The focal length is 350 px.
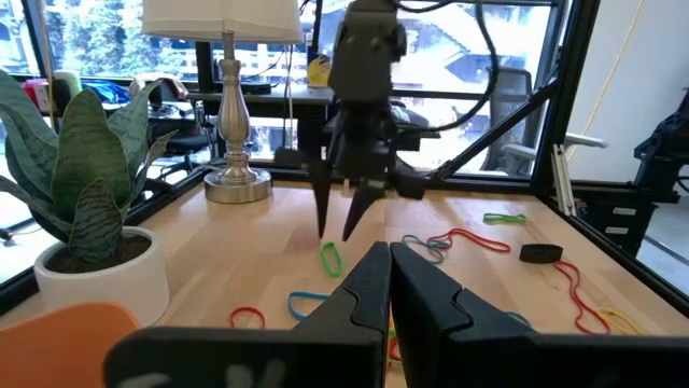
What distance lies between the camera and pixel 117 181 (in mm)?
284

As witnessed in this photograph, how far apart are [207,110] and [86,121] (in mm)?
897

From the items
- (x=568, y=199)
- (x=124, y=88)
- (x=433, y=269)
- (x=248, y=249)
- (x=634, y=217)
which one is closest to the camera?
(x=433, y=269)

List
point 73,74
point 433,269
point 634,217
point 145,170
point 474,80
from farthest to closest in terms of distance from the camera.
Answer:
1. point 474,80
2. point 73,74
3. point 634,217
4. point 145,170
5. point 433,269

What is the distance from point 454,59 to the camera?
312.9cm

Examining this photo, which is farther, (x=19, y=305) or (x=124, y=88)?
(x=124, y=88)

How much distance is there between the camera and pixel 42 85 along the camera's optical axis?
167.6 cm

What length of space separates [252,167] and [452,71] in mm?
2831

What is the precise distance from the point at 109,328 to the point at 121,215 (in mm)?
103

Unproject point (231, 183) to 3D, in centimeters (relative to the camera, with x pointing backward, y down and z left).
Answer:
(-64.7, -2.6, 21.5)

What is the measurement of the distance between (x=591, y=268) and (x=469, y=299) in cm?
51.0

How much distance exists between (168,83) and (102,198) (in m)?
2.398

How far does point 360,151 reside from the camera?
358 millimetres

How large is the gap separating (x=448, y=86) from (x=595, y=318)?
3126 millimetres

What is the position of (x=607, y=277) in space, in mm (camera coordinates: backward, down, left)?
(-450, 104, -340)

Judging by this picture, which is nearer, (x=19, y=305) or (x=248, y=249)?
(x=19, y=305)

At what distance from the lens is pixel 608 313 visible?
381mm

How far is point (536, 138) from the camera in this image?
0.792m

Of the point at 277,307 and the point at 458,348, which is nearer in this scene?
the point at 458,348

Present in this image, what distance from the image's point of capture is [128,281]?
31.0 centimetres

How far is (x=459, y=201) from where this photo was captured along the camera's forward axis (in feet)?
2.284

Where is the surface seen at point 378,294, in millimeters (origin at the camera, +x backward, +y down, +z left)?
(-71, 20, -6)

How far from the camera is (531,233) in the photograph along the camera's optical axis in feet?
1.864
